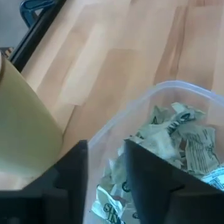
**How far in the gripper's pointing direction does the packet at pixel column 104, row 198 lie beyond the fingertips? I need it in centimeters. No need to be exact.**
around 4cm

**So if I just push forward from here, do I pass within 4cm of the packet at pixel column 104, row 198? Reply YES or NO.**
NO

